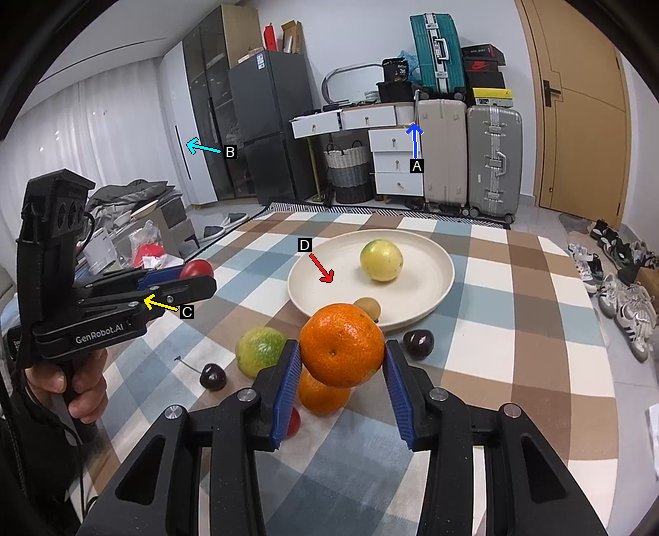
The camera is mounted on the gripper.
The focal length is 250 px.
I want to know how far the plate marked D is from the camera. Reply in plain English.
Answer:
From the viewpoint of this photo, the plate marked D is 32.3 cm away.
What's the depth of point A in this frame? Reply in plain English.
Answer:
In this image, the depth of point A is roughly 134.1 cm.
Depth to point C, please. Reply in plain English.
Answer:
Point C lies at roughly 12.2 cm from the camera.
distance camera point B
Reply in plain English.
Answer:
The z-distance from the camera to point B is 241.6 cm.
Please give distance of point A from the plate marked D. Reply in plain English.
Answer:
Between point A and the plate marked D, the distance is 151.4 cm.
